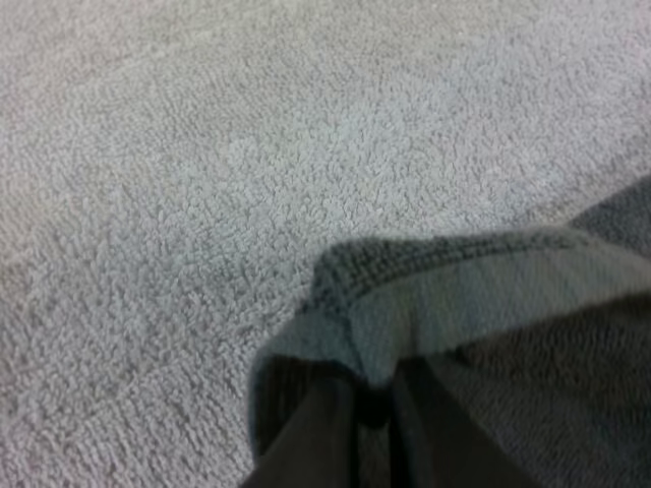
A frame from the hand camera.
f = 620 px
Input: Tell me the distance from the viewpoint to the surface at 93,214. A rough figure will do. Tell me briefly.
Output: Somewhere near 19 cm.
Input: Please report the distance between the lens and the surface at 156,155. A rough figure will do. Tell me briefly.
Output: About 20 cm.
Input: what is distance of the surface at 566,206 to the camera
A rough figure will do. Tell me briefly.
Output: Looks like 22 cm.
